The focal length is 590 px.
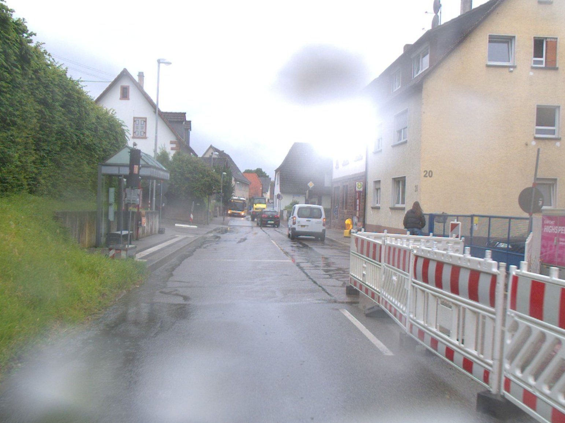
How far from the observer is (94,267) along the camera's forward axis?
10.4 metres

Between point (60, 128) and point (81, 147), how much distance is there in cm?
274

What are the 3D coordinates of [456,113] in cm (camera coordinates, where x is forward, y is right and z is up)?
(2460, 715, 384)

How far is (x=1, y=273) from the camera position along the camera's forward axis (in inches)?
303

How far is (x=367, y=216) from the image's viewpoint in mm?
34163

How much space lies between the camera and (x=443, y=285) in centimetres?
597

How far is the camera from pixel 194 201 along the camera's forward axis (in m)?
47.0

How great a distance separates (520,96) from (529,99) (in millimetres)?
411

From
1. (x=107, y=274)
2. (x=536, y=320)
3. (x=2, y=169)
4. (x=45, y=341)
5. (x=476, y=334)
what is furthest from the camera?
(x=2, y=169)

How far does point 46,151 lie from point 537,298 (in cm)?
1702

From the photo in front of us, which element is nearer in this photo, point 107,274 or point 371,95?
point 107,274

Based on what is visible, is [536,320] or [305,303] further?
[305,303]

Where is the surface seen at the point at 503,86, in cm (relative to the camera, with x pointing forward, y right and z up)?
(2471, 909, 492)

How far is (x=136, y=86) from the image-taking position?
48173 mm

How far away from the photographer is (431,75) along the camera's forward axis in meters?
24.5

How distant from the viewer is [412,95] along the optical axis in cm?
2585

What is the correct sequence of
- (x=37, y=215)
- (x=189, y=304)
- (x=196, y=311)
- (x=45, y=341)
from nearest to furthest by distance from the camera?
1. (x=45, y=341)
2. (x=196, y=311)
3. (x=189, y=304)
4. (x=37, y=215)

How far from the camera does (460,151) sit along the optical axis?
24.6 meters

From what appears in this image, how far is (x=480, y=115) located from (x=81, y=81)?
50.4ft

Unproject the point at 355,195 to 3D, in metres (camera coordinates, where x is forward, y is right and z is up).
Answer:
(38.07, 4.68, 0.98)

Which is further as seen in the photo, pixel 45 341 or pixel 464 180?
pixel 464 180

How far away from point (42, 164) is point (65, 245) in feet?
26.2

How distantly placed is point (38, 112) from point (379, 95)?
23057 mm
